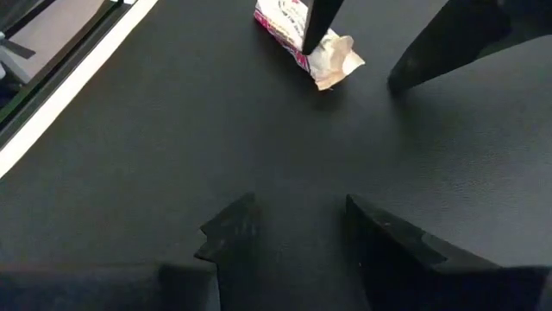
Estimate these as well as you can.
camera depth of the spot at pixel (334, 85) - 13.6 centimeters
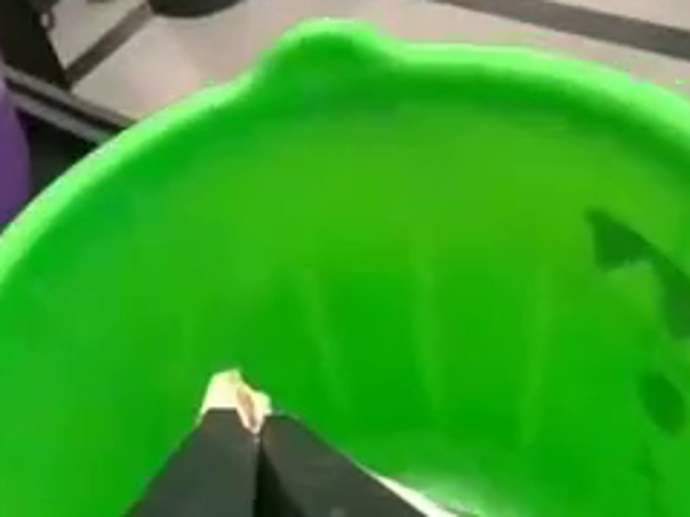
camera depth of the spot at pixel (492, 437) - 26.6 centimeters
